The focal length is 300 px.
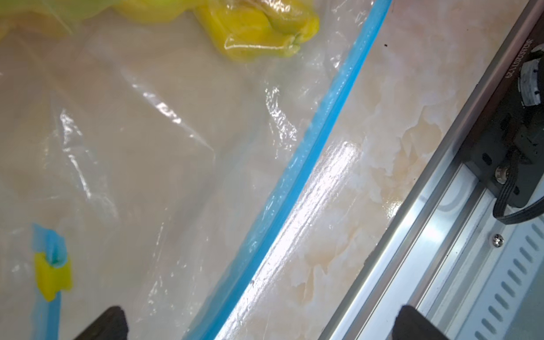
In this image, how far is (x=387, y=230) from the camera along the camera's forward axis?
23.0 centimetres

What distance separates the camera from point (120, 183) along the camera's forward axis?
0.18 metres

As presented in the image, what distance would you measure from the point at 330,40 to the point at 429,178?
12.7 centimetres

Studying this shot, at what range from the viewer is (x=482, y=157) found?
0.794 ft

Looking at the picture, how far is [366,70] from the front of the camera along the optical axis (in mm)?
223

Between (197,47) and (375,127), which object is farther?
(375,127)

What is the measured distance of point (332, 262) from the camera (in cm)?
21.8

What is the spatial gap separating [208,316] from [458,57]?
0.27 m

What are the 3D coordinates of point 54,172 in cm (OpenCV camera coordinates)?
(-12.8, 0.1, 17.1)

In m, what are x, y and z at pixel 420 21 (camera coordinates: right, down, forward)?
(0.119, -0.112, 0.236)

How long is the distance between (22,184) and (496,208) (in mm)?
319

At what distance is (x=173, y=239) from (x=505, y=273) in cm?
26.9

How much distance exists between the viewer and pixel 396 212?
23.2 centimetres

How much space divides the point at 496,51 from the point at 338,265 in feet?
0.72

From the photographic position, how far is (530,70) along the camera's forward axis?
244mm

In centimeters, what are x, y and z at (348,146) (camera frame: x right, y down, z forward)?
(5.6, -1.7, 22.0)

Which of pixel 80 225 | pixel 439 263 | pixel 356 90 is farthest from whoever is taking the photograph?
pixel 439 263

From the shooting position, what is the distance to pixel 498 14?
0.841ft

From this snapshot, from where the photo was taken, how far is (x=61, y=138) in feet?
0.56

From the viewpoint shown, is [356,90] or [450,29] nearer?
[356,90]

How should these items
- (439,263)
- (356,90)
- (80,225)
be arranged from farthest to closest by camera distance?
(439,263)
(356,90)
(80,225)

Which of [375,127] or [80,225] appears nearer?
[80,225]

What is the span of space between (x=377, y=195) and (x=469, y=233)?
0.292 ft
